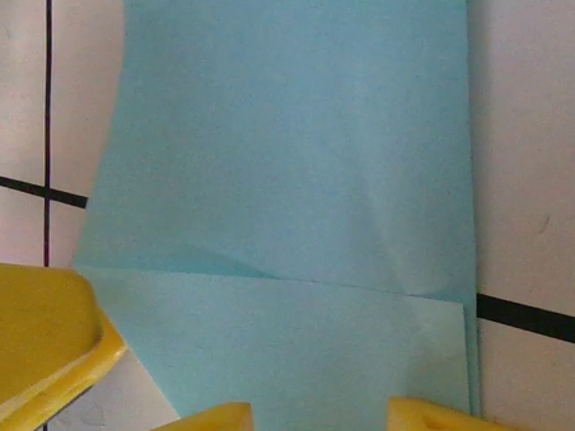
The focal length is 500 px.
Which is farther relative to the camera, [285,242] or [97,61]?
[97,61]

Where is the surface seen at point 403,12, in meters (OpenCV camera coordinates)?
(0.020, -0.035, 0.089)

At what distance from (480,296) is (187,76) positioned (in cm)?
8.7

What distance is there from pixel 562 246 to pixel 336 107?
0.158 ft

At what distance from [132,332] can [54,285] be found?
0.048 metres

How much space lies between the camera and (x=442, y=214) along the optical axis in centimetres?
8.5

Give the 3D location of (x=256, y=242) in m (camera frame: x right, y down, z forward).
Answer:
(-0.007, 0.006, 0.114)

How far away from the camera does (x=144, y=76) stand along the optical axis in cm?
14.0

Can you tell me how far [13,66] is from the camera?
0.194 metres

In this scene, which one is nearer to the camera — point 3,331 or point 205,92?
point 3,331

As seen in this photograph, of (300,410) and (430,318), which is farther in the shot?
(300,410)

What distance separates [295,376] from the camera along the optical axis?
107 millimetres

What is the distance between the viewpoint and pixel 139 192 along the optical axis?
0.143 meters

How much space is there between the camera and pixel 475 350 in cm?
8.2

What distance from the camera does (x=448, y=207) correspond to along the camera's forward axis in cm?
8.4

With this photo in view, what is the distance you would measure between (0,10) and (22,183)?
6.7 centimetres

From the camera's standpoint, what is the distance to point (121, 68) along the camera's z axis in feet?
0.482

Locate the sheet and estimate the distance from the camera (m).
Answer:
(297, 122), 0.105 m
